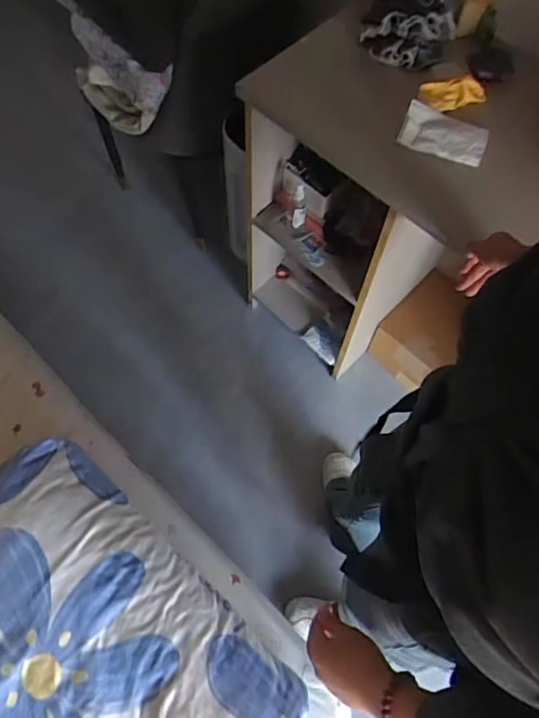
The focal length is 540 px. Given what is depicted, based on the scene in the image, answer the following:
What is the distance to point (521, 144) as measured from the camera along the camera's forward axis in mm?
845

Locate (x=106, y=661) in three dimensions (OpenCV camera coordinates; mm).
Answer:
(-201, 374, 666)

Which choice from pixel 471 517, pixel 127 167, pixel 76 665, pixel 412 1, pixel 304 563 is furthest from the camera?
pixel 127 167

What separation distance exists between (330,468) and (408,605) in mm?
881

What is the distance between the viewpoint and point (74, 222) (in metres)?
1.658

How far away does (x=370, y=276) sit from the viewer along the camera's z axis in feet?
3.417

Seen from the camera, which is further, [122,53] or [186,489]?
[186,489]

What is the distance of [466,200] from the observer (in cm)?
85.6

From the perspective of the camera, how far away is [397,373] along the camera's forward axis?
4.779ft

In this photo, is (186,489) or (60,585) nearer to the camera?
(60,585)

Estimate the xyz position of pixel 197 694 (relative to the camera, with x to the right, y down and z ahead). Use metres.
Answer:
(-0.088, 0.410, 0.659)

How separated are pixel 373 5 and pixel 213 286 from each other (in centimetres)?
94.2

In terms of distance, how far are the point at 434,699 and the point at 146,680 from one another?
0.370 meters

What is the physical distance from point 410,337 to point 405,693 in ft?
3.189

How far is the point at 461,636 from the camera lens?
0.280m

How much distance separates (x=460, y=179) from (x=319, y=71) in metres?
0.297

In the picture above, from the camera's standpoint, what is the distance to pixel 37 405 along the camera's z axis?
98.0 cm

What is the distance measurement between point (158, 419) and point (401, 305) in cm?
68.1

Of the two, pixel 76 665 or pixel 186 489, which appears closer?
pixel 76 665

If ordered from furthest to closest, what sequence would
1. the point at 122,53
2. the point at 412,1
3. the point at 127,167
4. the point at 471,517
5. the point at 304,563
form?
the point at 127,167, the point at 304,563, the point at 122,53, the point at 412,1, the point at 471,517

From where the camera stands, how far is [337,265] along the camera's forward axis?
1.152 meters

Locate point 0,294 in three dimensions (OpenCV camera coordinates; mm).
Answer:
(-751, -179, 1501)

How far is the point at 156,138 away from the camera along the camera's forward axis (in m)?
1.276
